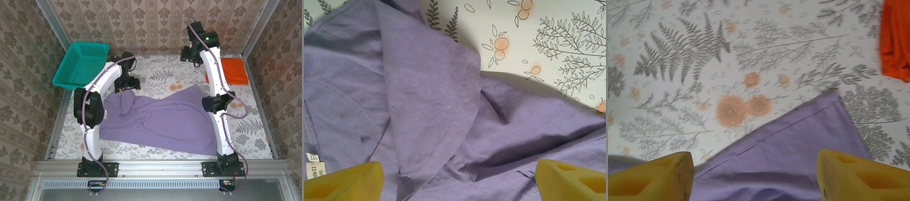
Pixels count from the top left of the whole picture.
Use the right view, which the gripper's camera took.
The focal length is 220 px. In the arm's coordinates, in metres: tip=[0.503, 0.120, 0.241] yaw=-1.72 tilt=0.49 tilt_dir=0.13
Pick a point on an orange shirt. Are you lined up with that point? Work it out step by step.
Orange shirt: pixel (905, 8)
Spot straight below the gripper: (776, 106)
Gap right in the image ~ 0.163 m
Gap up in the image ~ 0.122 m
Image right, in the arm's axes = (cos(yaw), sin(yaw)) = (cos(-1.72), sin(-1.72)) = (-0.149, -0.989)
Image up, in the arm's axes = (-sin(yaw), cos(yaw)) = (0.989, -0.149)
Move = gap right * image right + gap up * image up = 0.163 * (-0.149, -0.989) + 0.122 * (0.989, -0.149) = (0.096, -0.179) m
Goal = tip + move = (0.503, 0.120) + (0.096, -0.179) = (0.599, -0.059) m
Distance to move = sqrt(0.096**2 + (-0.179)**2) = 0.203 m
Lined up (within 0.02 m)? 0.203 >= 0.02, so no
